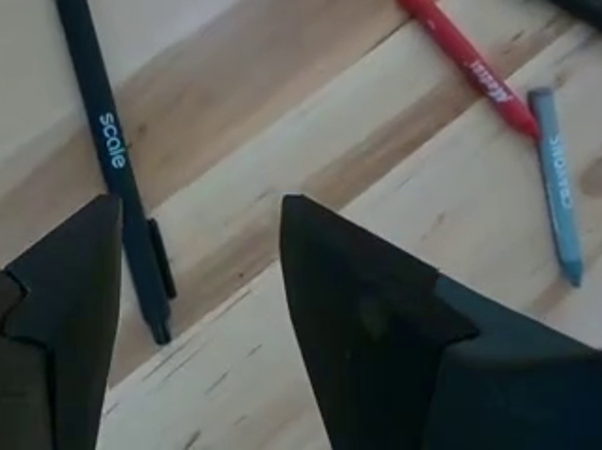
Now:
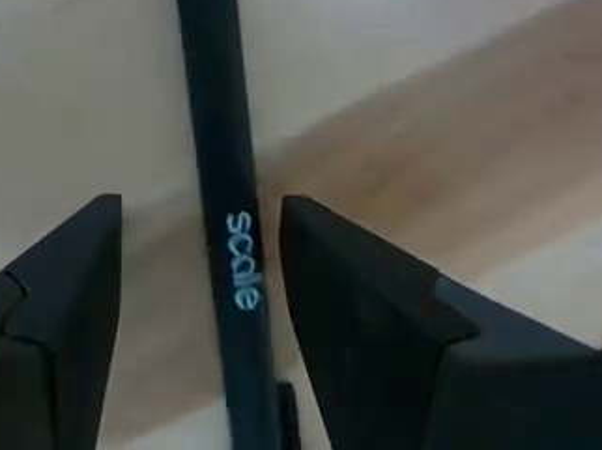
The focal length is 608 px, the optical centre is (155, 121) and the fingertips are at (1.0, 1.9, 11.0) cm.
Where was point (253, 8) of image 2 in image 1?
[99, 0]
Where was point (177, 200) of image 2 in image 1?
[73, 118]
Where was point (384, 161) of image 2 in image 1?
[181, 82]
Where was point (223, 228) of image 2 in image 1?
[99, 124]
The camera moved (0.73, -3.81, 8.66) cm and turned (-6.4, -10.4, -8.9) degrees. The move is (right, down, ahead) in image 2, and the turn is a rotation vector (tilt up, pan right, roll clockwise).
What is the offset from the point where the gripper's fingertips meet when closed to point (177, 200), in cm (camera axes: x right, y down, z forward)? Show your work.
Same point in image 1: (73, 118)
Lens distortion: small
With the camera's turn undone = (73, 118) rotated by (6.4, 10.4, 8.9) degrees = (190, 46)
Parallax in y = 46 - 200 = -154 px
Pixels from centre = 46 - 121 = -75 px
Depth = (focal length · move down - pixels from centre · move ahead) / parallax = (608 · (-3.81) - (-75) · 8.66) / (-154) = (-2316.48 - (-649.5)) / (-154) = -1666.98 / (-154) = 10.8 cm
Right of the camera = (x - centre x) · depth / focal length = (177 - 155) · 10.8 / 608 = 0.4 cm
Down from the camera = (y - centre y) · depth / focal length = (200 - 121) · 10.8 / 608 = 1.4 cm
From the fingertips = (right, down, depth) - fingertips = (0.4, 1.4, 10.8) - (1.0, 1.9, 11.0) = (-0.6, -0.5, -0.2) cm
Is that point where the fingertips would close? yes
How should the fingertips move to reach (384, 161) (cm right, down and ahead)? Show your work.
Same point in image 1: (181, 82)
Lens distortion: small
With the camera's turn undone = (181, 82) rotated by (6.4, 10.4, 8.9) degrees = (306, 25)
Parallax in y = 25 - 161 = -136 px
Pixels from centre = 25 - 121 = -96 px
Depth = (focal length · move down - pixels from centre · move ahead) / parallax = (608 · (-3.81) - (-96) · 8.66) / (-136) = (-2316.48 - (-831.36)) / (-136) = -1485.12 / (-136) = 10.9 cm
Right of the camera = (x - centre x) · depth / focal length = (384 - 155) · 10.9 / 608 = 4.1 cm
Down from the camera = (y - centre y) · depth / focal length = (161 - 121) · 10.9 / 608 = 0.7 cm
From the fingertips = (right, down, depth) - fingertips = (4.1, 0.7, 10.9) - (1.0, 1.9, 11.0) = (3.1, -1.2, -0.1) cm
Is that point where the fingertips would close? maybe
